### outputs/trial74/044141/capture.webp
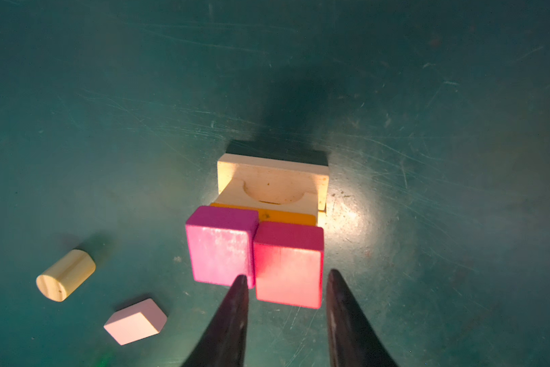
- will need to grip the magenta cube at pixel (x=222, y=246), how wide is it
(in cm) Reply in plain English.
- I'd say 2.9 cm.
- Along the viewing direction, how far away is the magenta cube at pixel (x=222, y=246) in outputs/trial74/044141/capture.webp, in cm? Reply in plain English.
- Roughly 9.8 cm from the viewpoint.
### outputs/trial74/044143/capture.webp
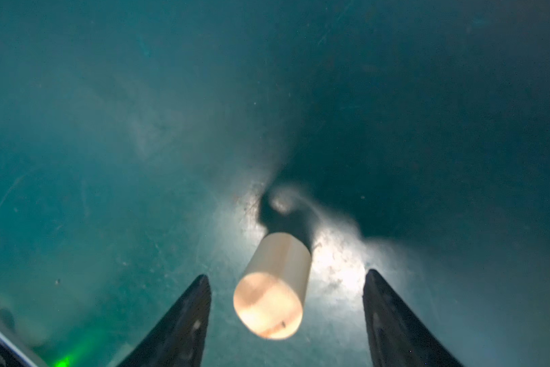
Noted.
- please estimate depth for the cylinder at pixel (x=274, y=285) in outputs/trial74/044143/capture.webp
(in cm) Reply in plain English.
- Its depth is about 8.8 cm.
